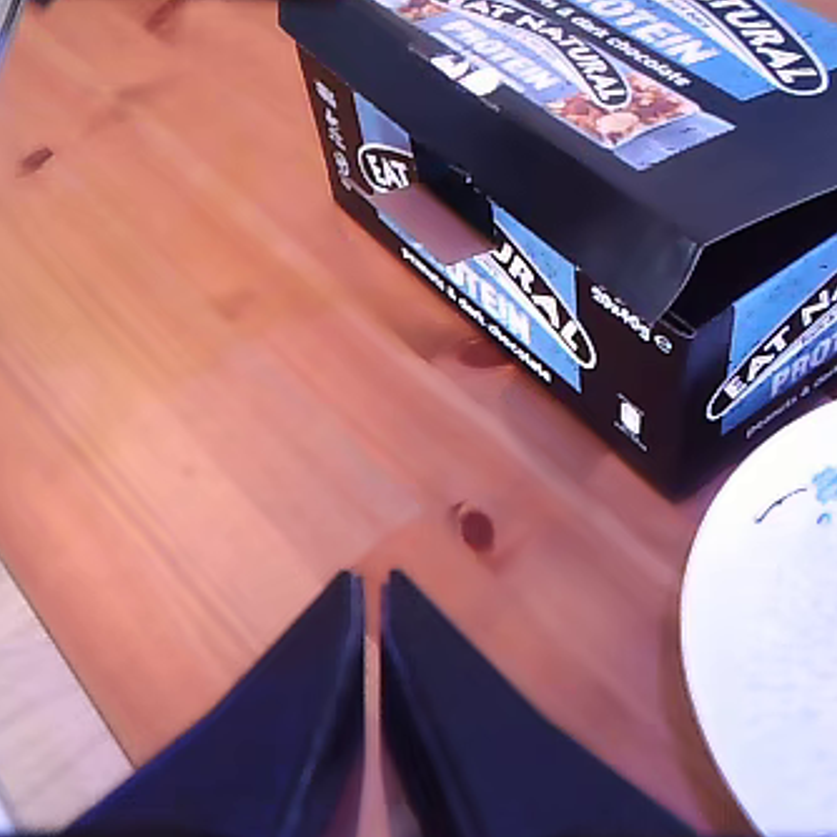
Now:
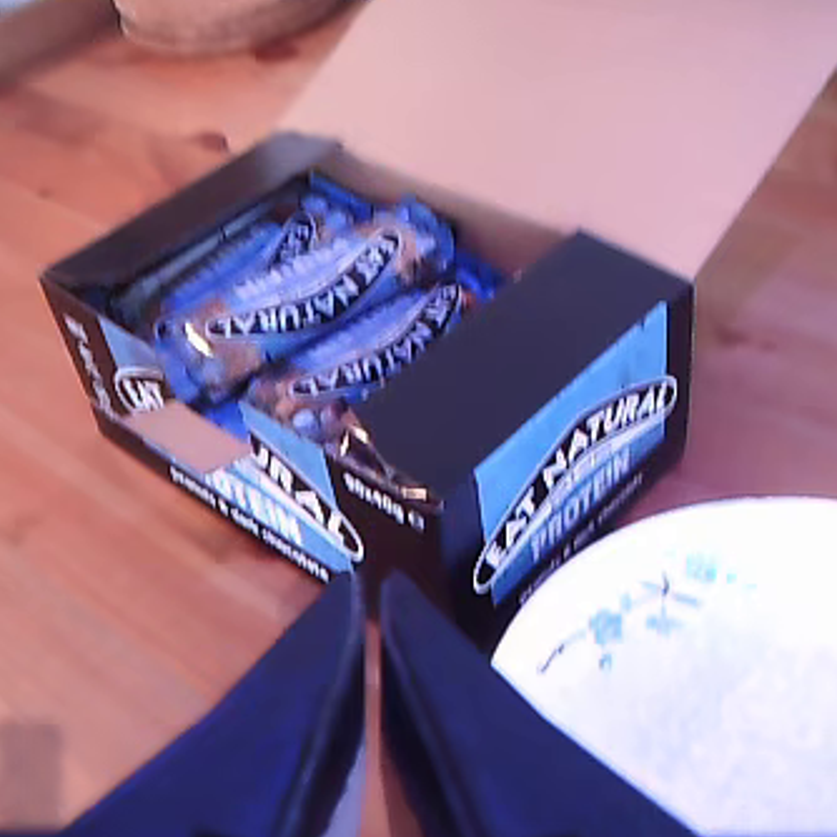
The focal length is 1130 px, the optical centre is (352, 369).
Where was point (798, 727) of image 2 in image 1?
out of view
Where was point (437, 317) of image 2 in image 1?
hidden
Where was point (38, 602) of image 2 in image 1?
[252, 378]
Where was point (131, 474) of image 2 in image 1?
[345, 262]
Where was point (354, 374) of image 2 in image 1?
hidden
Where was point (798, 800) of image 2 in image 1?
out of view
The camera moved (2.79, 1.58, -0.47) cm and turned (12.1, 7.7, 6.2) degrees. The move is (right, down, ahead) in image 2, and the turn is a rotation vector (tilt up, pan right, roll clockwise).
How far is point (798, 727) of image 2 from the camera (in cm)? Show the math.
Same point in image 1: out of view, so can't triangulate
Depth by eye ≈ 35.1 cm
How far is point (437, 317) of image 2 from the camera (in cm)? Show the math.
Same point in image 1: hidden, so can't triangulate
Depth by eye ≈ 44.8 cm
